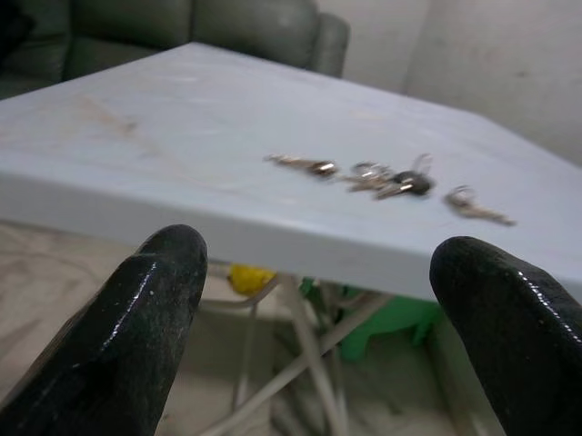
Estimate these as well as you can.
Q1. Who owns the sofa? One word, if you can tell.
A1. Unknown; the photo can't show it.

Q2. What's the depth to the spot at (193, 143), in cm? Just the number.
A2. 35.7

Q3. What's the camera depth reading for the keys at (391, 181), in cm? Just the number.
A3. 37.7

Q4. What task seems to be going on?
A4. Picking up keys

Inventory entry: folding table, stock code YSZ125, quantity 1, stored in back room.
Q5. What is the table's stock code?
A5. The table's stock code is YSZ125.

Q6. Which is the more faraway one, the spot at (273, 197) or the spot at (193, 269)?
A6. spot at (273, 197)

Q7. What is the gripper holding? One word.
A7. Nothing

